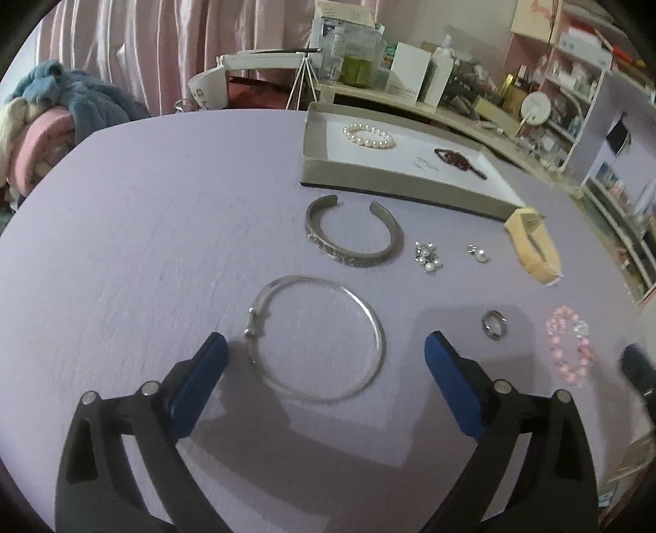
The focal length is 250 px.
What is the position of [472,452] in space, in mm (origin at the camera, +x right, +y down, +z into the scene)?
(79, 100, 92)

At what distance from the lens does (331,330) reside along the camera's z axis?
131 mm

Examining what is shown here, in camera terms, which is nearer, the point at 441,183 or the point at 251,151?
the point at 441,183

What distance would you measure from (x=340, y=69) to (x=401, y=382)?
0.76 meters

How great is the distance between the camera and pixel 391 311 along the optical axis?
0.14m

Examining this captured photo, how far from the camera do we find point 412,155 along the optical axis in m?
0.29

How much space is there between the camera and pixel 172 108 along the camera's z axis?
735 mm

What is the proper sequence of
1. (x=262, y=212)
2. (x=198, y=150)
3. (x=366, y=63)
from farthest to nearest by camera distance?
(x=366, y=63), (x=198, y=150), (x=262, y=212)

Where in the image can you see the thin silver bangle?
(317, 336)

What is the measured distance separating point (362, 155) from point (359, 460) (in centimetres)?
27.9

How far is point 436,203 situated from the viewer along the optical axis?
0.22 m

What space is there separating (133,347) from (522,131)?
50.03 inches

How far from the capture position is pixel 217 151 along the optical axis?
0.23m

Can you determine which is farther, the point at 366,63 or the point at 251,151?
the point at 366,63

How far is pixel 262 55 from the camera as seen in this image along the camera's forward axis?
42.9 centimetres

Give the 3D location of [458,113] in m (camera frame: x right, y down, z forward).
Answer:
(0.492, -0.581, 0.720)

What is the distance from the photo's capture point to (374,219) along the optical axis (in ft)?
0.63

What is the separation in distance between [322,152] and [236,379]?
23.3 centimetres
